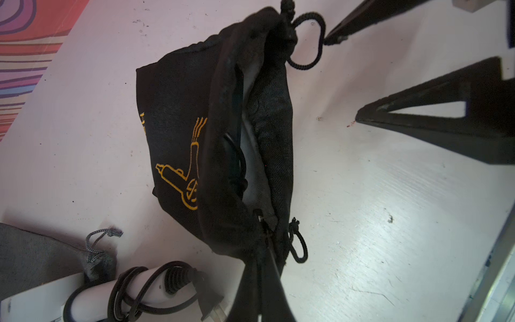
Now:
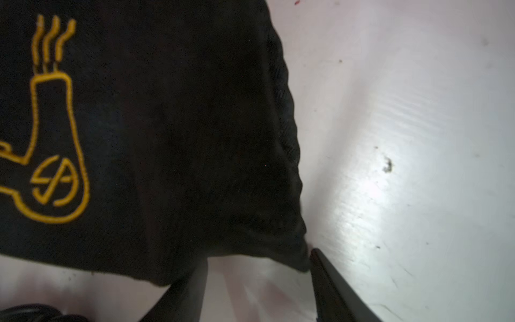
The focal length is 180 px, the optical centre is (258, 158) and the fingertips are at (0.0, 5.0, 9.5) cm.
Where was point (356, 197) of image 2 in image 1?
[372, 233]
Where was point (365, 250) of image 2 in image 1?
[375, 263]
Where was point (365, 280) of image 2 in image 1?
[374, 279]
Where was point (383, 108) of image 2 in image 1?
[390, 189]
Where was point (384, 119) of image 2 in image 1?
[390, 194]
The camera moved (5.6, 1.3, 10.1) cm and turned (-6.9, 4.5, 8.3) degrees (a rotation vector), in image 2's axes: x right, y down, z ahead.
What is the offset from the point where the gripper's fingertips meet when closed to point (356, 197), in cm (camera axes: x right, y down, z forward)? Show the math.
Same point in image 1: (372, 233)
Lens distortion: small
Corrected for the turn = (372, 233) rotated by (6.9, -4.5, -8.3) degrees = (357, 191)
Parallax in y = 191 - 197 = -6 px, too small to triangulate
Depth by eye: about 9.6 cm
Right of the camera: about 5.2 cm
Down from the camera: about 1.9 cm
From the fingertips = (right, down, depth) - fingertips = (5.2, 1.9, 9.6) - (0.0, 5.0, 9.5) = (5.2, -3.1, 0.1) cm
Between the fingers? no
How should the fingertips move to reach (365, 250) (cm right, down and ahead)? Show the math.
Same point in image 1: (375, 263)
Lens distortion: small, but non-square pixels can throw off triangulation
Depth by eye: about 9.4 cm
Right of the camera: about 5.6 cm
Down from the camera: about 4.5 cm
From the fingertips = (right, down, depth) - fingertips = (5.6, 4.5, 9.4) - (0.0, 5.0, 9.5) = (5.6, -0.5, -0.1) cm
Between the fingers? no
